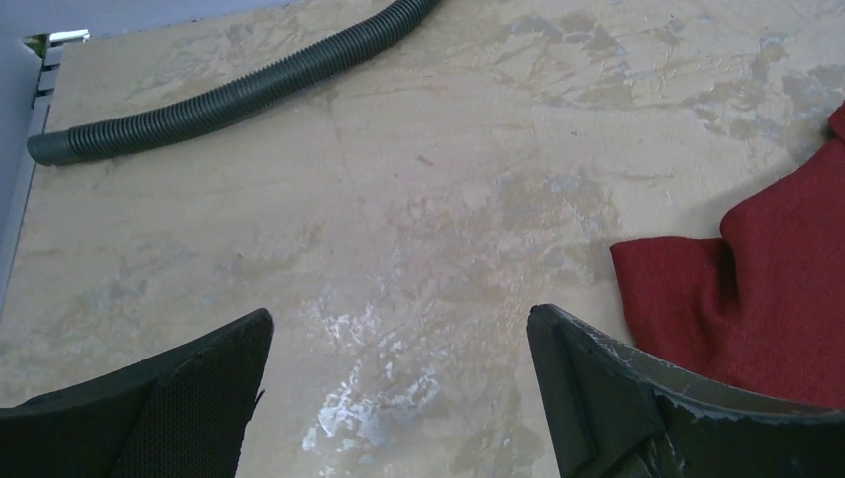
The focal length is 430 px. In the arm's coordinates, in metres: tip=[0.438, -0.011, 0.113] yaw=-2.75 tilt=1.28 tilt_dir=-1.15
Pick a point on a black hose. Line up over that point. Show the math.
Black hose: pixel (141, 131)
Where the gripper would land: (428, 365)
Gap right in the image: about -0.199 m
Gap up in the image: about 0.155 m
Image right, in the arm's axes = (cos(yaw), sin(yaw)) = (cos(-2.75), sin(-2.75)) = (-0.924, -0.382)
Image up, in the arm's axes = (-sin(yaw), cos(yaw)) = (0.382, -0.924)
Move = gap right * image right + gap up * image up = -0.199 * (-0.924, -0.382) + 0.155 * (0.382, -0.924) = (0.243, -0.067) m
Target = tip + move = (0.438, -0.011) + (0.243, -0.067) = (0.681, -0.078) m
Distance to move = sqrt(0.243^2 + (-0.067)^2) = 0.252 m
Lined up before moving (within 0.02 m)? 0.252 >= 0.02, so no
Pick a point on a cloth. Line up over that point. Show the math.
Cloth: pixel (734, 298)
Where the gripper would land: (428, 365)
Gap right in the image: about 0.156 m
Gap up in the image: about 0.026 m
Image right, in the arm's axes = (cos(yaw), sin(yaw)) = (cos(-2.75), sin(-2.75)) = (-0.924, -0.382)
Image up, in the arm's axes = (-sin(yaw), cos(yaw)) = (0.382, -0.924)
Move = gap right * image right + gap up * image up = 0.156 * (-0.924, -0.382) + 0.026 * (0.382, -0.924) = (-0.134, -0.084) m
Target = tip + move = (0.438, -0.011) + (-0.134, -0.084) = (0.304, -0.095) m
Distance to move = sqrt((-0.134)^2 + (-0.084)^2) = 0.158 m
Lined up before moving (within 0.02 m)? 0.158 >= 0.02, so no
